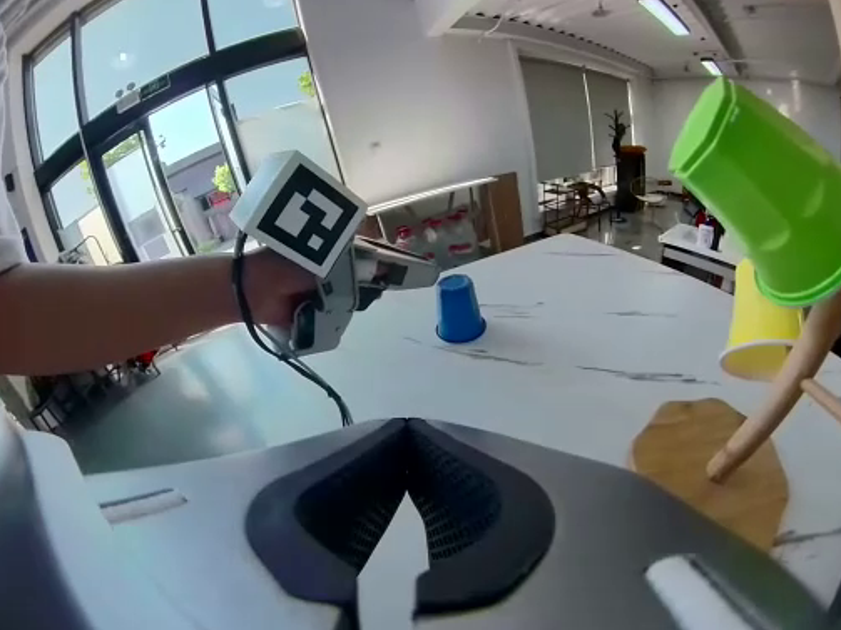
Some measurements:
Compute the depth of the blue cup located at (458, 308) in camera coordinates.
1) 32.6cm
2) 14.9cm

1) 32.6cm

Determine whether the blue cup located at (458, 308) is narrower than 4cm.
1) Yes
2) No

2) No

